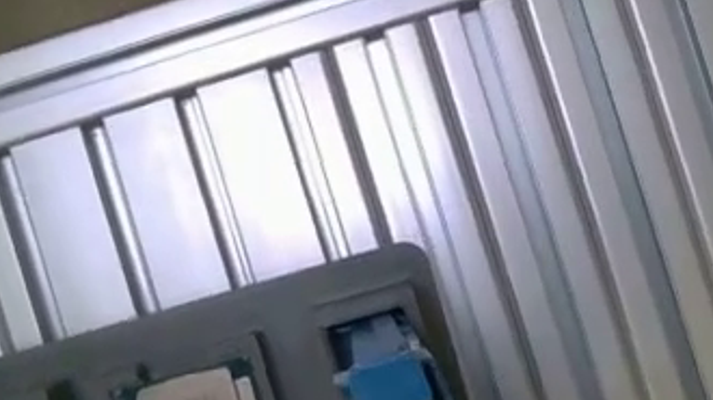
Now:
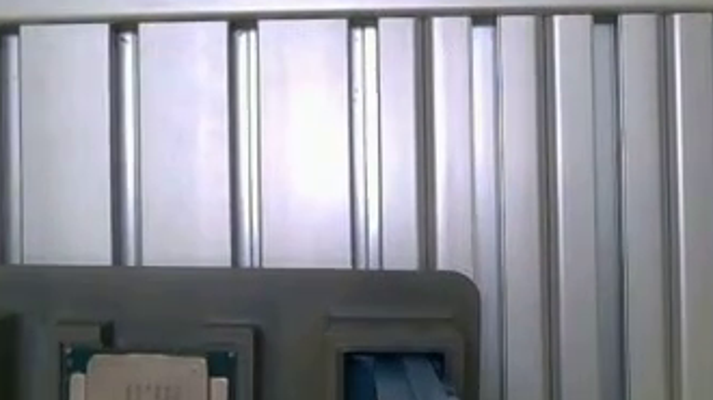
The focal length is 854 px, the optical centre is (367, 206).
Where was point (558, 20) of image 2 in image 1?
[433, 20]
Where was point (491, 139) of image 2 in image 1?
[407, 130]
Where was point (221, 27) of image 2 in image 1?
[168, 102]
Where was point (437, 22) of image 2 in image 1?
[337, 49]
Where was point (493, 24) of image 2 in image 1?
[383, 38]
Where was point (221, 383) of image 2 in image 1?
[245, 382]
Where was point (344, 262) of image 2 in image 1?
[318, 259]
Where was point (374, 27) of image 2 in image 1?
[289, 67]
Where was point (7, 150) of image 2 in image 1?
[26, 249]
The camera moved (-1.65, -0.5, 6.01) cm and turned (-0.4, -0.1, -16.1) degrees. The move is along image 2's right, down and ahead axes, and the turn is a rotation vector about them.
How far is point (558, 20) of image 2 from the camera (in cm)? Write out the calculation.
Same point in image 1: (433, 20)
Lens distortion: small
With the camera's turn undone = (433, 20) rotated by (0.4, 0.1, 16.1) degrees = (484, 40)
Shift in x = 484 − 558 = -74 px
Pixels from centre = 484 − 367 = 117 px
Depth = (focal length × move right − pixels from centre × move ahead) ÷ shift = (854 × (-1.65) − 117 × 6.01) ÷ (-74) = (-1409.1 − 703.17) ÷ (-74) = -2112.27 ÷ (-74) = 28.5 cm
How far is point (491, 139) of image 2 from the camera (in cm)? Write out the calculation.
Same point in image 1: (407, 130)
Lens distortion: small
With the camera's turn undone = (407, 130) rotated by (0.4, 0.1, 16.1) degrees = (429, 138)
Shift in x = 429 − 491 = -62 px
Pixels from centre = 429 − 367 = 62 px
Depth = (focal length × move right − pixels from centre × move ahead) ÷ shift = (854 × (-1.65) − 62 × 6.01) ÷ (-62) = (-1409.1 − 372.62) ÷ (-62) = -1781.72 ÷ (-62) = 28.7 cm
